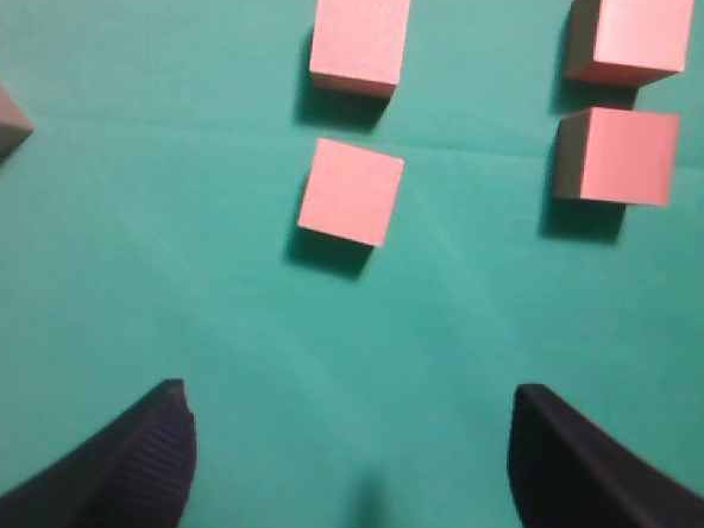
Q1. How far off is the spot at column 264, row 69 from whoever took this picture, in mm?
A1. about 219 millimetres

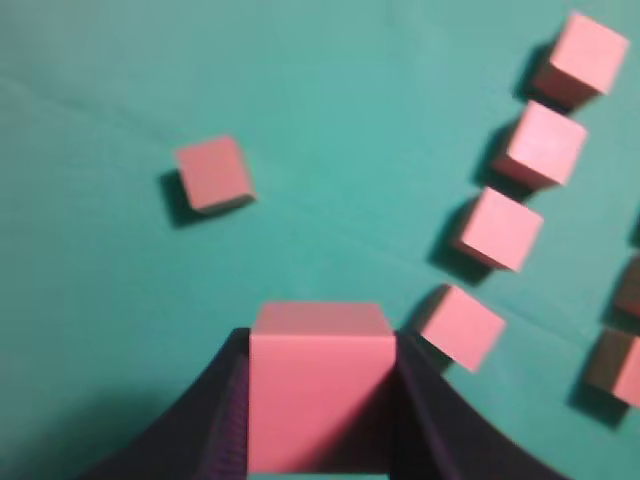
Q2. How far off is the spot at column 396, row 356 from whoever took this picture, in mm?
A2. about 104 millimetres

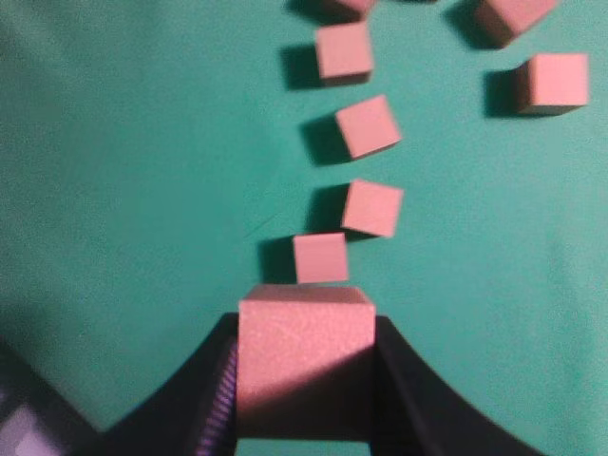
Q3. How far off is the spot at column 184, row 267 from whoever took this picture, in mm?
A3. about 317 millimetres

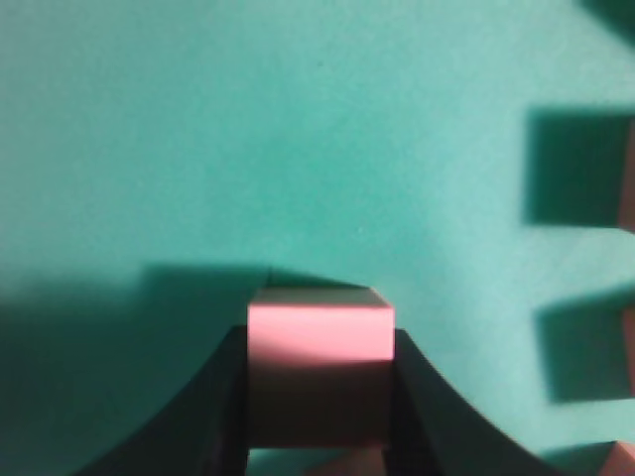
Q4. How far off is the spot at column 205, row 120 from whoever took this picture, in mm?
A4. about 121 millimetres

